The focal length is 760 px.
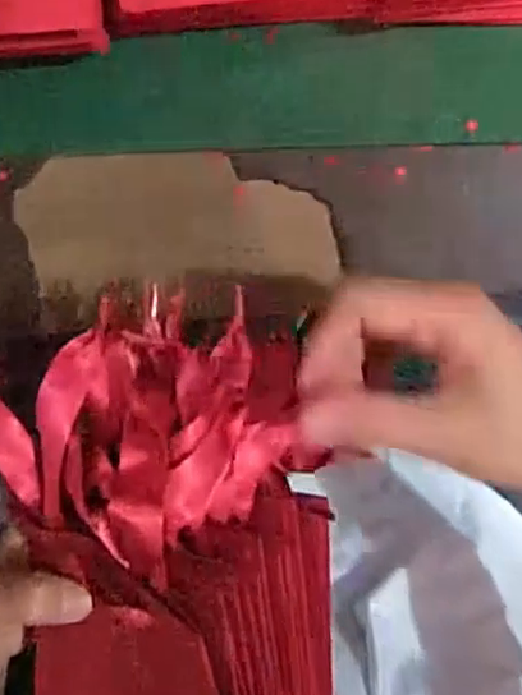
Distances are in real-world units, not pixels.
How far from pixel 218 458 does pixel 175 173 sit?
0.625ft

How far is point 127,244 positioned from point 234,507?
18.0 cm

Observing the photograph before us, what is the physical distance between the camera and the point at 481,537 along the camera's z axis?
1.755 feet

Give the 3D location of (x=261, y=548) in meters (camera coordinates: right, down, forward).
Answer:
(-0.002, 0.080, 0.343)

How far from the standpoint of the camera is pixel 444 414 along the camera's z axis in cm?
31.9

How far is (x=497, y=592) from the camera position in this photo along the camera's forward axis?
1.767 feet

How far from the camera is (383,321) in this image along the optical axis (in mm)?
319

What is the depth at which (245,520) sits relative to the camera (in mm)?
340

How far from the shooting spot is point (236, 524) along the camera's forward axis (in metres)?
0.337

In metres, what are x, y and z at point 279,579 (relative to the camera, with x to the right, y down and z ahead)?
(0.005, 0.093, 0.348)

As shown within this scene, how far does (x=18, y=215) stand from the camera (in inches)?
16.99

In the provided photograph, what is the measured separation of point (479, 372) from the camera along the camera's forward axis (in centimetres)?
31.8

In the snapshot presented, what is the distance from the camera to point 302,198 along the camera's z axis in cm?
43.5

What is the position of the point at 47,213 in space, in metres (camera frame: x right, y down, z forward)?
(-0.127, -0.079, 0.434)
